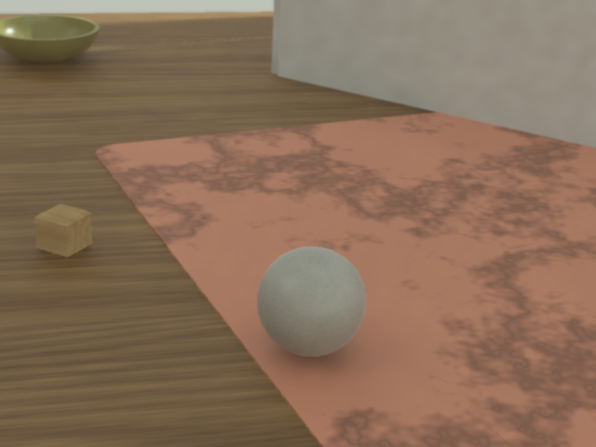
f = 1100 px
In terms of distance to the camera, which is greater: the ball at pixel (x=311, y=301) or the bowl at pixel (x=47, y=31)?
the bowl
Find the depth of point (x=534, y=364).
433 mm
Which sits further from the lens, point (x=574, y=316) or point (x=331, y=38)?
point (x=331, y=38)
